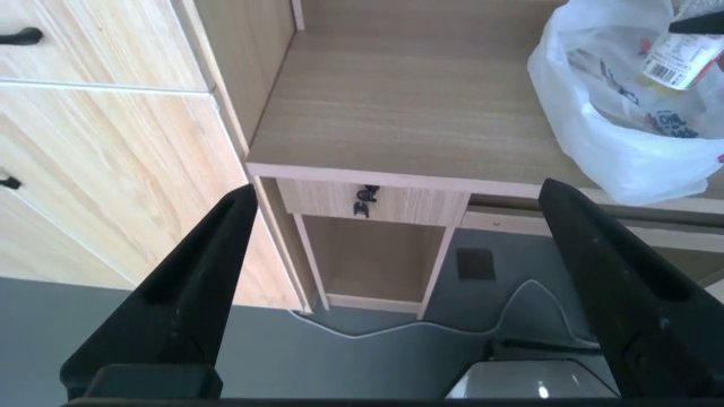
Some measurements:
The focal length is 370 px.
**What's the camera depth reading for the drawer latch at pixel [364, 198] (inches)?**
About 20.2 inches.

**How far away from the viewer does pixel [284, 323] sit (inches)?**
About 41.3 inches.

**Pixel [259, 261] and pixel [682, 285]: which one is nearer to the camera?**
Pixel [682, 285].

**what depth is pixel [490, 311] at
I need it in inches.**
About 41.4 inches.

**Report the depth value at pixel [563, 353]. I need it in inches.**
About 38.9 inches.

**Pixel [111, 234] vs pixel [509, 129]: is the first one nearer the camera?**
No.

